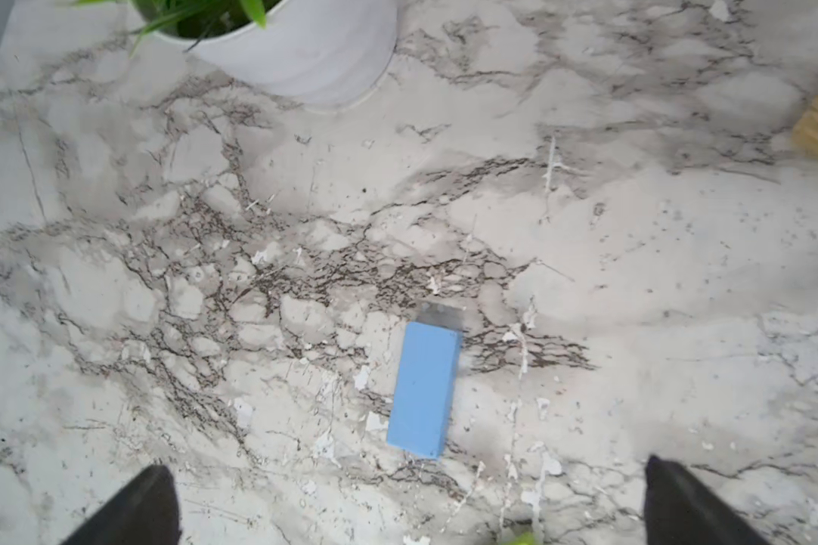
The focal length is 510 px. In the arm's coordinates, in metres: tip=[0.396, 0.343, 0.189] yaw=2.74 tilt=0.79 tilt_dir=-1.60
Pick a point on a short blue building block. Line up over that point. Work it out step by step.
Short blue building block: at (431, 344)
Going straight down, the gripper lands at: (523, 406)
Offset right in the picture ≈ -0.044 m
Offset up in the picture ≈ 0.028 m
Picture right, in the arm's axes = (cos(yaw), sin(yaw)) = (cos(2.74), sin(2.74)) = (-0.920, 0.391)
Picture up, in the arm's axes = (-sin(yaw), cos(yaw)) = (-0.391, -0.920)
Move = offset right · picture right + offset up · picture up = -0.044 · (-0.920, 0.391) + 0.028 · (-0.391, -0.920) = (0.030, -0.043) m
Target = tip + move = (0.396, 0.343) + (0.030, -0.043) = (0.426, 0.300) m
Distance to move = √(0.030² + (-0.043)²) = 0.052 m
Lined up before moving (within 0.02 m)? 0.052 ≥ 0.02, so no
